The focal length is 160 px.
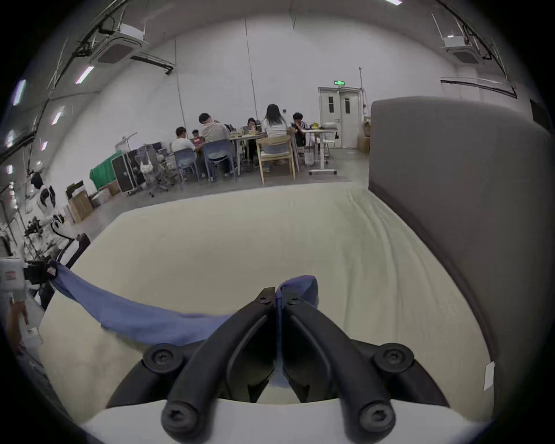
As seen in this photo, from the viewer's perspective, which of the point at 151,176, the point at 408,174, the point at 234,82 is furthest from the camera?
the point at 234,82

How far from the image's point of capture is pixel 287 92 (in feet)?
13.60

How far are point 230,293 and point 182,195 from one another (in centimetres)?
288.0

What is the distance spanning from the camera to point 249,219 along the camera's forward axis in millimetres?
706

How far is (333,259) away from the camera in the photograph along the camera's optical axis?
1.501 feet

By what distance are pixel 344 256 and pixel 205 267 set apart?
434mm

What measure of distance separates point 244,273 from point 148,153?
353.1 centimetres

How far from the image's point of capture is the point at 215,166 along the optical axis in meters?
2.87

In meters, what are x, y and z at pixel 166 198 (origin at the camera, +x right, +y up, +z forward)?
(-2.149, 0.458, 2.695)

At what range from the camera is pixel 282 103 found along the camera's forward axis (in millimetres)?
4361

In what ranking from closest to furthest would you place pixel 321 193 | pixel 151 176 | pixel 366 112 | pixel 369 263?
pixel 369 263
pixel 321 193
pixel 151 176
pixel 366 112

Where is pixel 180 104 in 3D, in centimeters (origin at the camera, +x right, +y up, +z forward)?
(-337.9, 409.1, 410.0)

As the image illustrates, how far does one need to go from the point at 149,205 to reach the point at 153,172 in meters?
0.72

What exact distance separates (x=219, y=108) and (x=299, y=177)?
4.08 m

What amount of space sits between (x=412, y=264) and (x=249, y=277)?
489 mm

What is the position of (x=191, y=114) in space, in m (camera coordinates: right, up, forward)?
(-2.956, 3.709, 4.353)

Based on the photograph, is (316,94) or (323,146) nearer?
(323,146)

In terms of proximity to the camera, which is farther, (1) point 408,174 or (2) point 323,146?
(2) point 323,146

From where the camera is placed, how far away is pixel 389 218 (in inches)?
22.96

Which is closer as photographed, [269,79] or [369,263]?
[369,263]

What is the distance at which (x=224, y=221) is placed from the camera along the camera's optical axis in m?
0.72

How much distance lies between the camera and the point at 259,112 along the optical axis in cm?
449.5

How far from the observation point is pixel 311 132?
2321mm
